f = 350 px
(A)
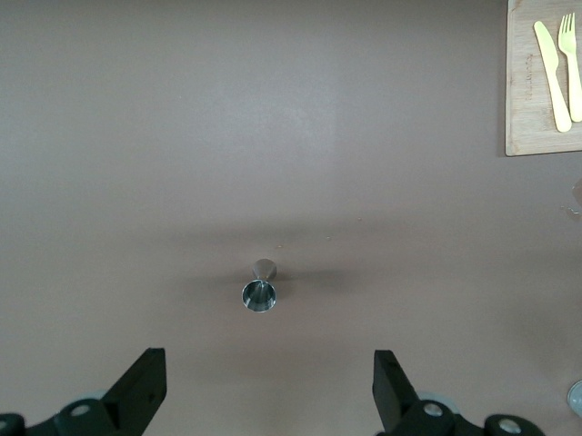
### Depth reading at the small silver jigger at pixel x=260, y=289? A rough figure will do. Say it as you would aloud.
five hundred nine millimetres

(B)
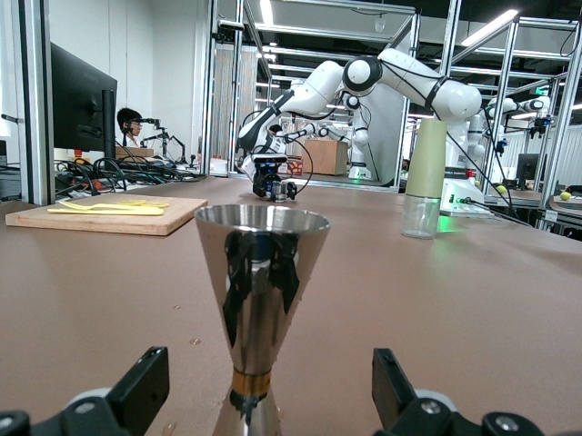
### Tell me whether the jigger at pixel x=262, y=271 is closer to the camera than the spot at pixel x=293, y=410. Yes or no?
yes

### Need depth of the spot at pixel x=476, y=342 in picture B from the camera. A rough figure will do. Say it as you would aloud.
two hundred eighty-seven millimetres

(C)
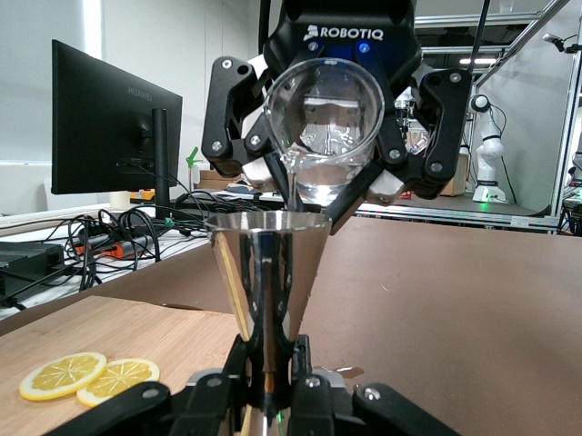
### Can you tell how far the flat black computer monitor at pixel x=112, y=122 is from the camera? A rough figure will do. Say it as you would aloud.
eight hundred ninety-two millimetres

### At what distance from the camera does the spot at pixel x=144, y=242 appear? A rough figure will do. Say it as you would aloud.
seven hundred thirty-five millimetres

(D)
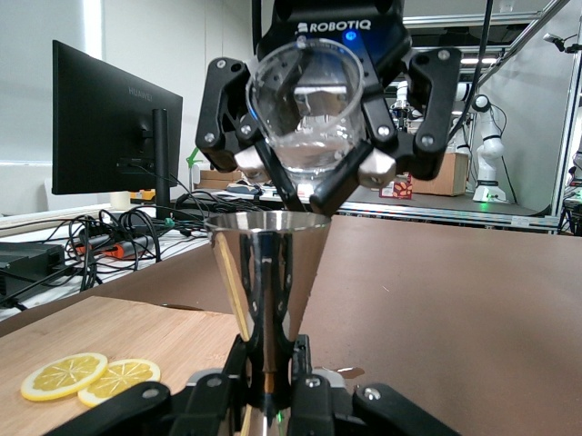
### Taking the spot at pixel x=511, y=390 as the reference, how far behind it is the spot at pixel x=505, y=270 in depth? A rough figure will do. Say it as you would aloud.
three hundred ninety-three millimetres

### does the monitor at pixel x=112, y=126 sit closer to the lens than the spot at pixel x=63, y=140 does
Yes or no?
no

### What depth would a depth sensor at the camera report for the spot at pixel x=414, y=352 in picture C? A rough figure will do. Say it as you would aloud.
three hundred seventy-eight millimetres

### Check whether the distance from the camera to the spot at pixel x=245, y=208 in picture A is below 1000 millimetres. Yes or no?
yes

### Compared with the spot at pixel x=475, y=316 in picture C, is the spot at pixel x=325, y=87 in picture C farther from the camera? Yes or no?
no

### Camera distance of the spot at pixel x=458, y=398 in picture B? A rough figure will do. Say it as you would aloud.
two hundred fourteen millimetres

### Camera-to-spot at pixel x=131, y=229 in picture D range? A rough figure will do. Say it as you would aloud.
seven hundred sixty-one millimetres

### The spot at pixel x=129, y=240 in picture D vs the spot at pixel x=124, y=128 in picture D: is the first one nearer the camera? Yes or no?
yes

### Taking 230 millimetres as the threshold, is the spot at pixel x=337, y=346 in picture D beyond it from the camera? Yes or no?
yes

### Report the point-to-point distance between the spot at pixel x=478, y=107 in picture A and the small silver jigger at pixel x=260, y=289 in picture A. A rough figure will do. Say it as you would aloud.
four hundred forty-eight millimetres

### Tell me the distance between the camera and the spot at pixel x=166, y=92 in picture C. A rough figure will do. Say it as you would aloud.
one thousand one hundred thirty-nine millimetres

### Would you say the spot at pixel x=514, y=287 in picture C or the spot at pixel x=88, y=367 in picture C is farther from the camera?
the spot at pixel x=514, y=287 in picture C

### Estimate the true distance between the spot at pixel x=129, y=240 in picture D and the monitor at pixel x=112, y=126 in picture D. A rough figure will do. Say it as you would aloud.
three hundred fifty millimetres

